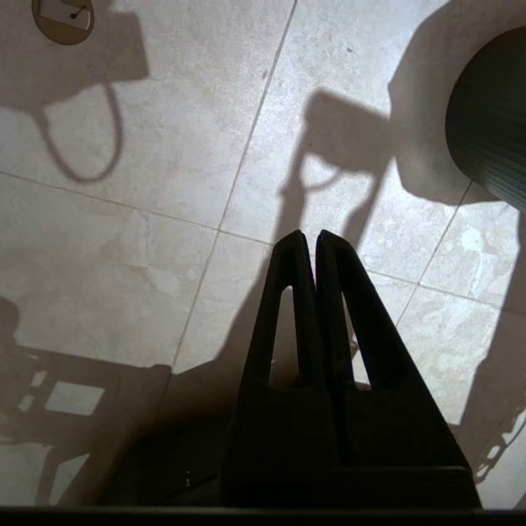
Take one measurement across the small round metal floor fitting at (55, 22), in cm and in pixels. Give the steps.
True size: about 5.7 cm
Edge pixels: (35, 22), (93, 22)
Apparent size = 93 - 35 = 58 px
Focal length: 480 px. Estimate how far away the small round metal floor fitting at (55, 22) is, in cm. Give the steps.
Depth = focal length * true size / apparent size = 480 * 5.7 / 58 = 47.2 cm
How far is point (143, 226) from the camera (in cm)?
59.2
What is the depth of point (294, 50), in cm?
53.4
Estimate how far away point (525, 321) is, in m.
0.761
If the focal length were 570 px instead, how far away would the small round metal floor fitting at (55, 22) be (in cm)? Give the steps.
Depth = focal length * true size / apparent size = 570 * 5.7 / 58 = 56.0 cm
